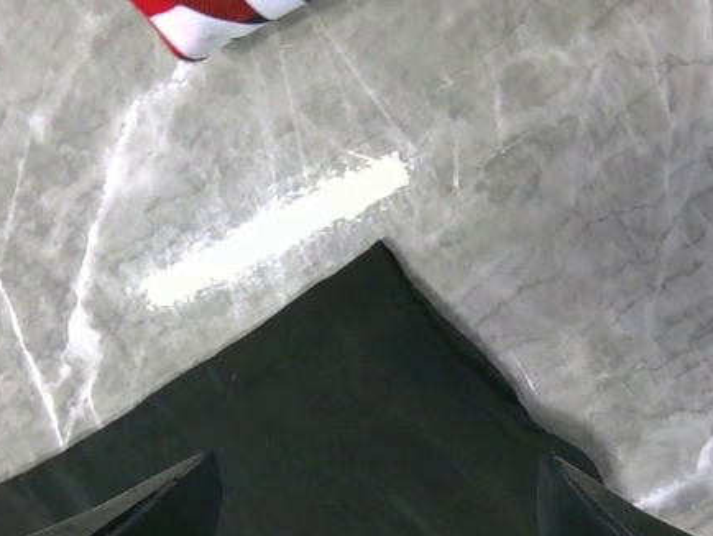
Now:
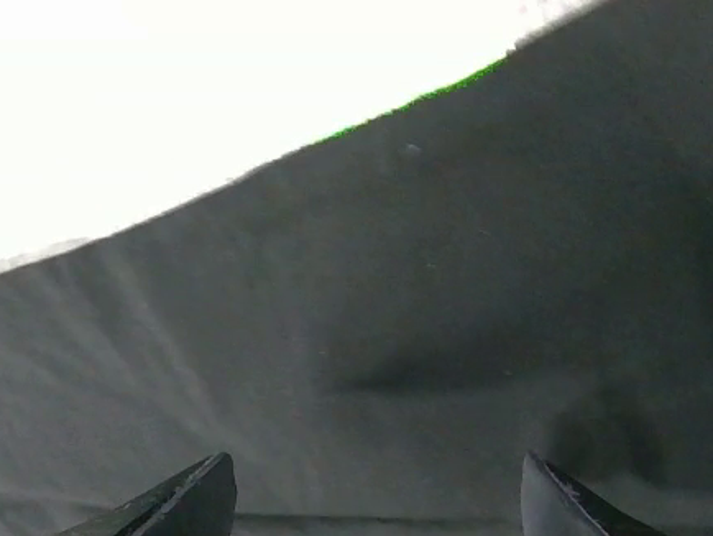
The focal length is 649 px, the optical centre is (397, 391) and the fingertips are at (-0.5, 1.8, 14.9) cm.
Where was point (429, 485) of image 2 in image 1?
out of view
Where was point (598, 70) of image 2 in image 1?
[323, 320]
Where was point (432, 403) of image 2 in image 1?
[294, 533]
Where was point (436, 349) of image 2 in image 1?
[285, 495]
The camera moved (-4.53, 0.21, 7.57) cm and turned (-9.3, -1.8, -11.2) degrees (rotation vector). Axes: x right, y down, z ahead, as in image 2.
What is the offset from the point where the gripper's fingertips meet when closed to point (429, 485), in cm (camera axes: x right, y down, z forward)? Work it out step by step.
In image 1: out of view, so can't triangulate
Depth ≈ 17.9 cm
Right of the camera = (x - centre x) × depth / focal length = (429 - 397) × 17.9 / 649 = 0.9 cm
Down from the camera = (y - centre y) × depth / focal length = (485 - 391) × 17.9 / 649 = 2.6 cm
Offset = (right, down, depth) - fingertips = (0.9, 2.6, 17.9) - (-0.5, 1.8, 14.9) = (1.4, 0.8, 3.0) cm
Between the fingers? no
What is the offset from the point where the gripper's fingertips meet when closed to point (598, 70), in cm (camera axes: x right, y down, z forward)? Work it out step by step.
In image 1: (323, 320)
Lens distortion: small
Corrected for the turn = (323, 320) rotated by (9.3, 1.8, 11.2) degrees = (368, 200)
Shift in x = 368 - 598 = -230 px
Pixels from centre = 368 - 397 = -29 px
Depth = (focal length × move right - pixels from centre × move ahead) / shift = (649 × (-4.53) - (-29) × 7.57) / (-230) = (-2939.97 - (-219.53)) / (-230) = -2720.44 / (-230) = 11.8 cm
Right of the camera = (x - centre x) × depth / focal length = (598 - 397) × 11.8 / 649 = 3.7 cm
Down from the camera = (y - centre y) × depth / focal length = (70 - 391) × 11.8 / 649 = -5.8 cm
Offset = (right, down, depth) - fingertips = (3.7, -5.8, 11.8) - (-0.5, 1.8, 14.9) = (4.2, -7.6, -3.1) cm
Between the fingers? no
